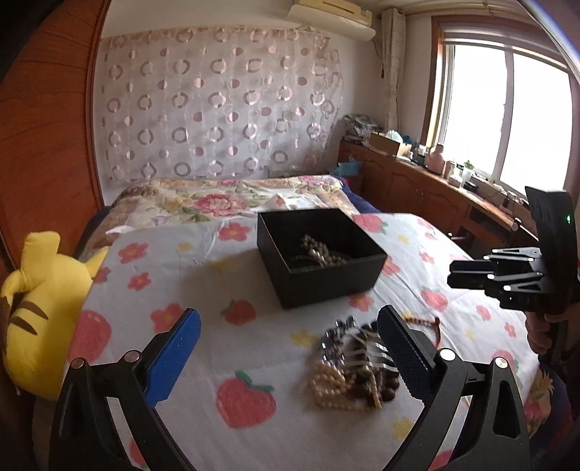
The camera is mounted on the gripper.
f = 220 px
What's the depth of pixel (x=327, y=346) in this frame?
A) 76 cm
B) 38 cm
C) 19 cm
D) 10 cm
C
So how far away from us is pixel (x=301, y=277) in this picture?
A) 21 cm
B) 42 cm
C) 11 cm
A
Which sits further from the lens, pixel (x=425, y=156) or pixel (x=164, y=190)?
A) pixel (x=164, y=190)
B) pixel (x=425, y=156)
B
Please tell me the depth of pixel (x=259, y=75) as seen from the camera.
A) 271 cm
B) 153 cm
B
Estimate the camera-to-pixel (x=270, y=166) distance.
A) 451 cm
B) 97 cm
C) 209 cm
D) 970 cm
C
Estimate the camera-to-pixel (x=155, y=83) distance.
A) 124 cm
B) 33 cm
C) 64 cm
A
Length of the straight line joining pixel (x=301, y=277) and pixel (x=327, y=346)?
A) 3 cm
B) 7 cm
B
